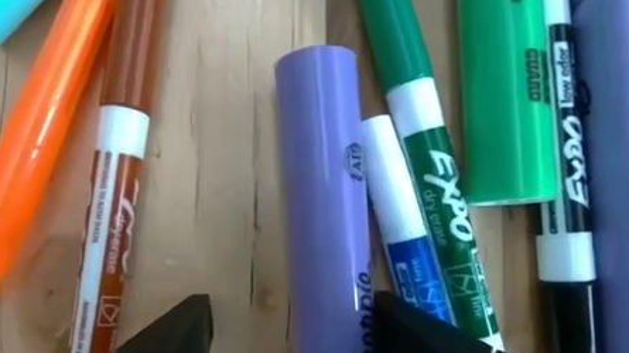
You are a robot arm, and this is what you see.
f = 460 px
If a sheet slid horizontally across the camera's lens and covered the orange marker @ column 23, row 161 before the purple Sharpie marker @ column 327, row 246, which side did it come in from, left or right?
left
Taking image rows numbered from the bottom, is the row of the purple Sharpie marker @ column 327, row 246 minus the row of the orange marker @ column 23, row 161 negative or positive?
negative
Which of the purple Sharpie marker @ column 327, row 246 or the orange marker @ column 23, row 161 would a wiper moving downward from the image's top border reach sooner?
the orange marker
